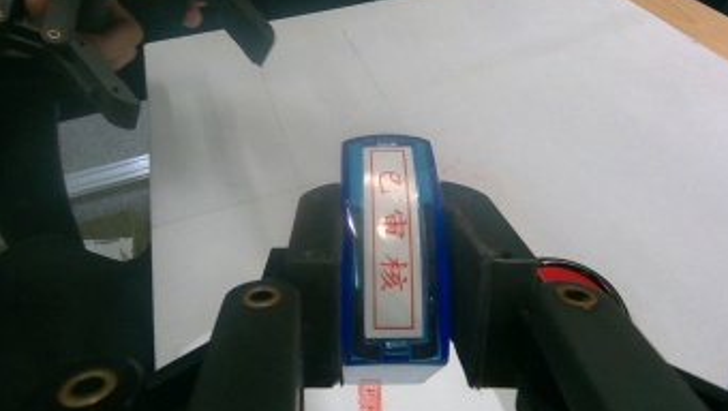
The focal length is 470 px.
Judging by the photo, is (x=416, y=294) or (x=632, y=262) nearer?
(x=416, y=294)

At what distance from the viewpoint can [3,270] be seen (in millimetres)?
299

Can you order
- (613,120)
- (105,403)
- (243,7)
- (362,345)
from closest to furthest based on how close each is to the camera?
(105,403), (362,345), (243,7), (613,120)

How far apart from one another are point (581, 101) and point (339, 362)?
0.37 metres

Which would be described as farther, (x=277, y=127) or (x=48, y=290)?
(x=277, y=127)

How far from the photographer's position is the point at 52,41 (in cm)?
19.6

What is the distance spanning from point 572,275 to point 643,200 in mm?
98

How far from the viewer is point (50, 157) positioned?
1.307ft

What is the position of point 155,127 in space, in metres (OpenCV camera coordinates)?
(-0.177, -0.066, 0.386)

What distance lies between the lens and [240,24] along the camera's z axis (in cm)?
26.5

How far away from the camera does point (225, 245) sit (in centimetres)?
30.5

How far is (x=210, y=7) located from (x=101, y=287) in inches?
7.84

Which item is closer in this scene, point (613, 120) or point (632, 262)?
point (632, 262)

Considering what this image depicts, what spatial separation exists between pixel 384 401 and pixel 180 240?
16.9cm

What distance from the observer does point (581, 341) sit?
0.06 metres

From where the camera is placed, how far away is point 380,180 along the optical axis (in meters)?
0.09

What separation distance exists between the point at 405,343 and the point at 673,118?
0.38m

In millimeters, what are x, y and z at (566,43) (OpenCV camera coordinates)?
(190, -152, 440)

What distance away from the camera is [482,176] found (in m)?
0.34

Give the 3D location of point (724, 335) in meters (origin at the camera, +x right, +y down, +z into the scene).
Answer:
(0.192, 0.069, 0.254)

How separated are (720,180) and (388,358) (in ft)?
1.13

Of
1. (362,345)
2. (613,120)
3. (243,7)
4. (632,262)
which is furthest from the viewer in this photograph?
(613,120)

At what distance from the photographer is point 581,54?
16.90 inches
